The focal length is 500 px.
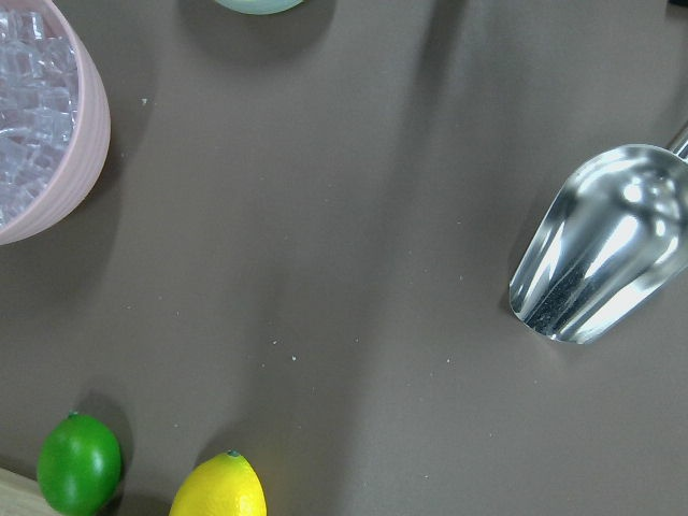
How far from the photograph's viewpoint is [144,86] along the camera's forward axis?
16.51 inches

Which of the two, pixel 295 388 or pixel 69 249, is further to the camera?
pixel 69 249

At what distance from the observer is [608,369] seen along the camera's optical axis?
0.366 meters

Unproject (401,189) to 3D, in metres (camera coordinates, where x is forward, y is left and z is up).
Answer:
(0.391, -0.044, 0.053)

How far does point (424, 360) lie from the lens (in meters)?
0.379

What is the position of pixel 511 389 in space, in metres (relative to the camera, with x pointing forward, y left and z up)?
(0.371, -0.124, -0.100)

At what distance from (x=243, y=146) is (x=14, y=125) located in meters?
0.166

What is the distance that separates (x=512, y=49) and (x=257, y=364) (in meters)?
0.320

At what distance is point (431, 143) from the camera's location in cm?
39.2

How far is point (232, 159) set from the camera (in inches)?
15.99

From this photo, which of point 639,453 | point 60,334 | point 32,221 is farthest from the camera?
point 60,334

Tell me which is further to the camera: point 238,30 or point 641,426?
point 238,30

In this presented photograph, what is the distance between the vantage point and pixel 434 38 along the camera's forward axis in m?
0.399

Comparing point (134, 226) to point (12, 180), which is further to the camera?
point (134, 226)

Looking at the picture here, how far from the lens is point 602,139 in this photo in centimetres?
38.2

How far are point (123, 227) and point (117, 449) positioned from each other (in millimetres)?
176

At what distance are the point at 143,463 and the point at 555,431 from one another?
317mm

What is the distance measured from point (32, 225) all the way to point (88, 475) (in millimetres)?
182

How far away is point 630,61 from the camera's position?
38.3 cm

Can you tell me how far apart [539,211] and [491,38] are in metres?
0.143

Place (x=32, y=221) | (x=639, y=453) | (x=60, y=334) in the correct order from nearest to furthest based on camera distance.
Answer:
(x=32, y=221)
(x=639, y=453)
(x=60, y=334)

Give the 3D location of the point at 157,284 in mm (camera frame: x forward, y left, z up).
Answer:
(403, 152, -23)

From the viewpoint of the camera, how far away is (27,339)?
0.410 metres
